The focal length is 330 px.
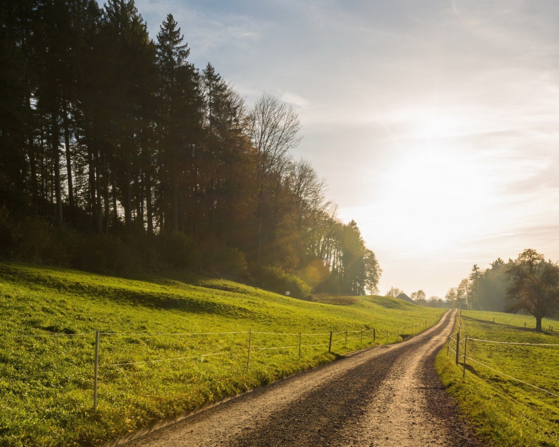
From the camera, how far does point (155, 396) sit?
873 cm

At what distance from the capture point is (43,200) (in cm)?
3419

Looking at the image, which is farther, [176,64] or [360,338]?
[176,64]

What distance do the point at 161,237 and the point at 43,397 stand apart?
32366 mm

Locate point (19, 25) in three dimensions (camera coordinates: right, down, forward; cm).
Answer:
(-2336, -1775, 2919)

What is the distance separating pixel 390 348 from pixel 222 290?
18.5 metres

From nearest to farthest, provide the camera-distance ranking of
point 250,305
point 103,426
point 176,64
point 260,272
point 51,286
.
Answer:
point 103,426, point 51,286, point 250,305, point 176,64, point 260,272

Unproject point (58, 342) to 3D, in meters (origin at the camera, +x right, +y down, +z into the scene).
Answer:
(-7.88, 4.25, 11.59)

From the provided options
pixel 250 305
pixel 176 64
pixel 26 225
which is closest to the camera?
pixel 26 225

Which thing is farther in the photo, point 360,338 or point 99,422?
point 360,338

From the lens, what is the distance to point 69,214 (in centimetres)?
3666

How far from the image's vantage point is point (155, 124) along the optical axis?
38812 millimetres

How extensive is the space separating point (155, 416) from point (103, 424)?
1279mm

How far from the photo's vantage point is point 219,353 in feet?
42.9

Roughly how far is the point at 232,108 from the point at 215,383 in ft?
145

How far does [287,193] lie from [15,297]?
4758 cm

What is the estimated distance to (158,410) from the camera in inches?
317

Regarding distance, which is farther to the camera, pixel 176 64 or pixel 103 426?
pixel 176 64

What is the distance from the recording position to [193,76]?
141ft

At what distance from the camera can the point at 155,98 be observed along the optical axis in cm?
3803

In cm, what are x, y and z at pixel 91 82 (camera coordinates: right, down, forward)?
(-1862, -1392, 3222)

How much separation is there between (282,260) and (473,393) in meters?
47.5

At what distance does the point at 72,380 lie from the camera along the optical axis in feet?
29.7
